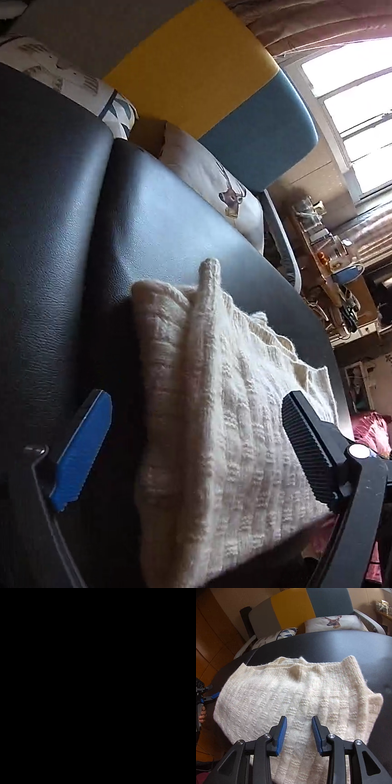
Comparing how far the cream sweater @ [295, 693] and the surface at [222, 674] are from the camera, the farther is the surface at [222, 674].
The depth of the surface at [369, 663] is 190 mm.
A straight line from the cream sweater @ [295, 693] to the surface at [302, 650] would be 211 mm long.
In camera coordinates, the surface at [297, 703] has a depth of 159 mm.
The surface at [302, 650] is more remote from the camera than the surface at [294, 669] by 106 mm.
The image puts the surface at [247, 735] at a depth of 148 mm.
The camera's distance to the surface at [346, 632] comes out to 308 mm.
